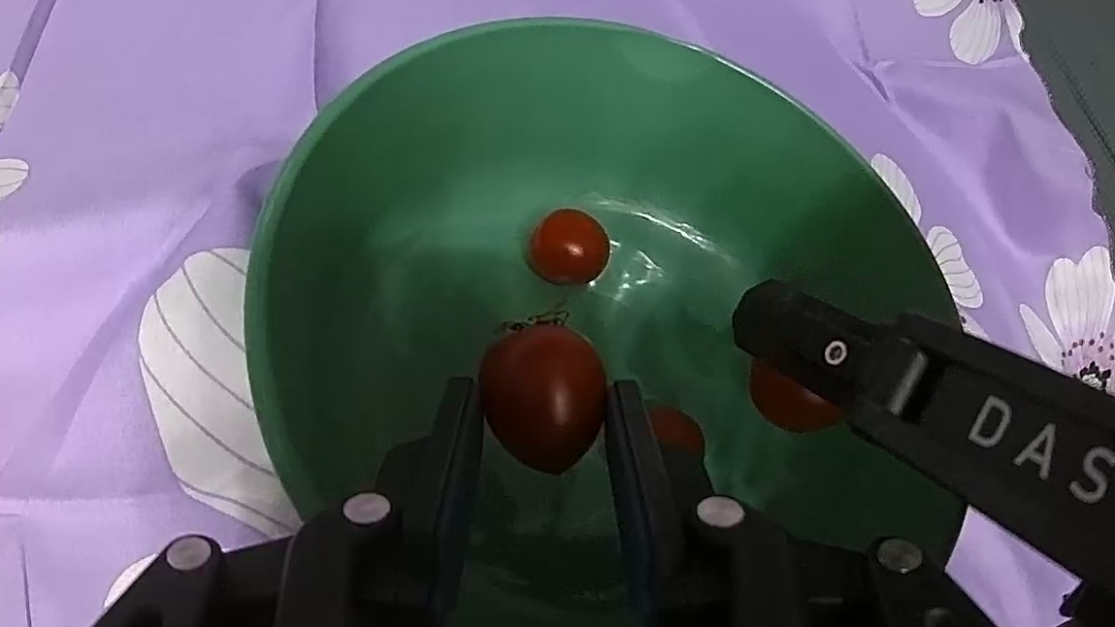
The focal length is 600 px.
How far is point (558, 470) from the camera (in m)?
0.121
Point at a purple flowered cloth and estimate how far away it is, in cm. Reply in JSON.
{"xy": [161, 1], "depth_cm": 23.5}
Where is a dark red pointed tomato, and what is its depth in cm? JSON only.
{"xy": [544, 398], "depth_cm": 11.4}
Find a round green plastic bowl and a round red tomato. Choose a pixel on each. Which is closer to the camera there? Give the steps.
Round green plastic bowl: at (371, 197), depth ≈ 16.3 cm
Round red tomato: at (568, 243), depth ≈ 20.9 cm
Depths: 16.3 < 20.9
Closer: round green plastic bowl
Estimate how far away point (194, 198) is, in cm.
16.2
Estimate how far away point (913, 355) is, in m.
0.067
